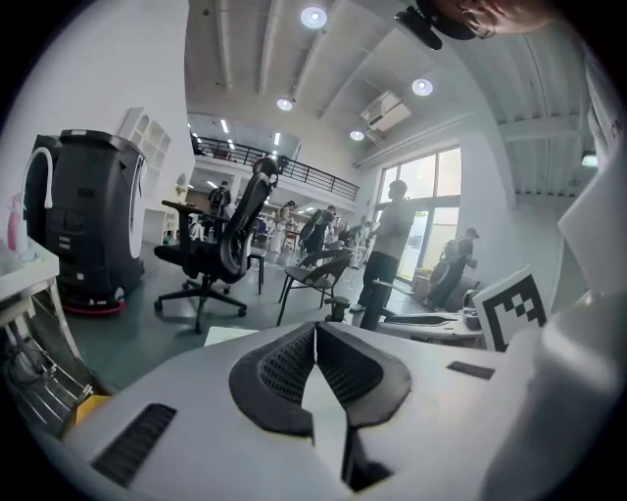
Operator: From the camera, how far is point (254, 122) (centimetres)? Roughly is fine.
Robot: Maybe 439 cm.
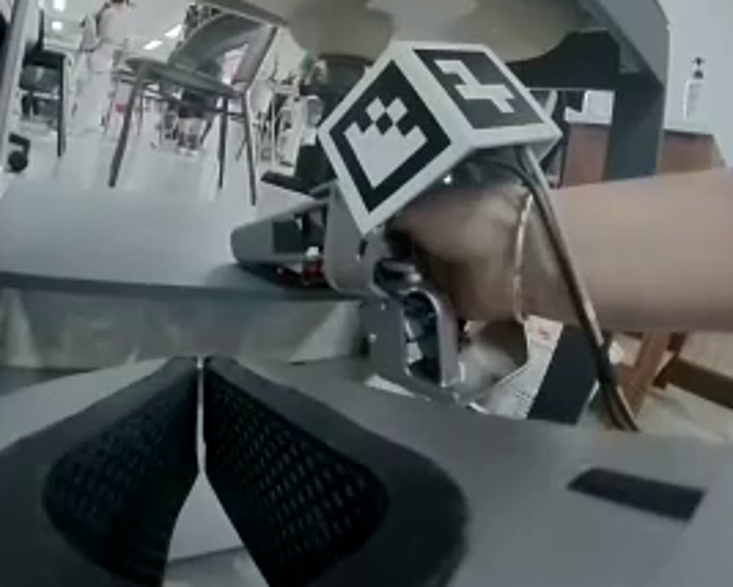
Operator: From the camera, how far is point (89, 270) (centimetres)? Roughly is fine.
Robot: Maybe 20 cm.
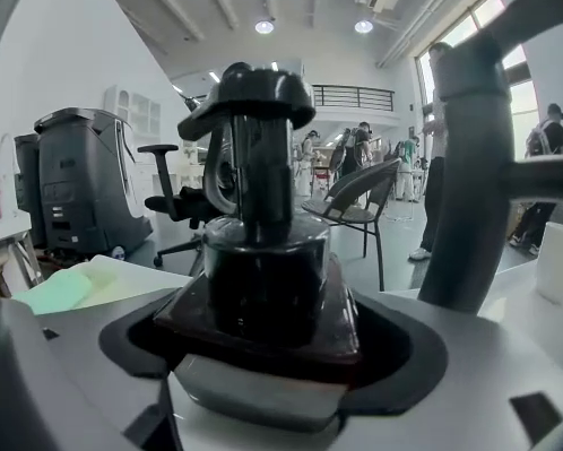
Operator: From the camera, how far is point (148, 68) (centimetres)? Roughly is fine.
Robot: Maybe 165 cm.
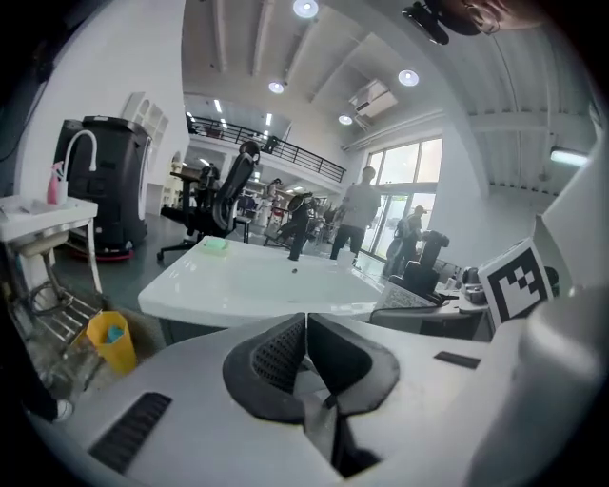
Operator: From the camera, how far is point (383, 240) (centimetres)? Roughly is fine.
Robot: Maybe 457 cm.
